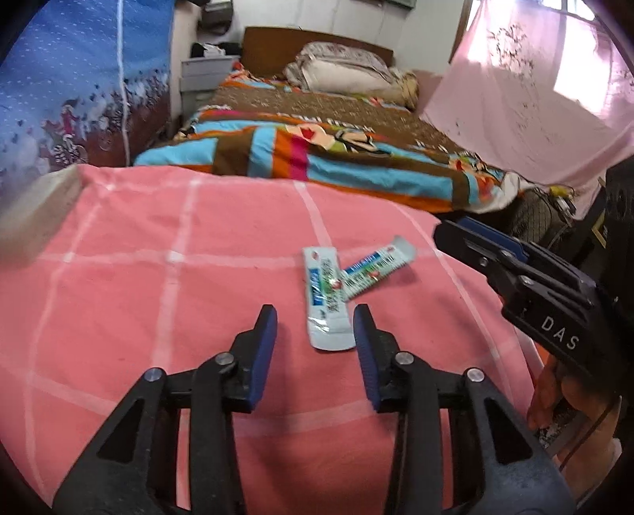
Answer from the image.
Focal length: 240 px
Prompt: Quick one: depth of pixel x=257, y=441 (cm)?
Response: 8.0 cm

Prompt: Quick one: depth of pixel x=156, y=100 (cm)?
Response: 97.2 cm

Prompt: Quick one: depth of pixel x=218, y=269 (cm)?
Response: 14.4 cm

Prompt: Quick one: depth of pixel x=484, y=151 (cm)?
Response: 103.2 cm

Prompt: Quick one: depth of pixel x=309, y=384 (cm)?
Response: 10.3 cm

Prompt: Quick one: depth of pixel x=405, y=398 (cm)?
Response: 6.1 cm

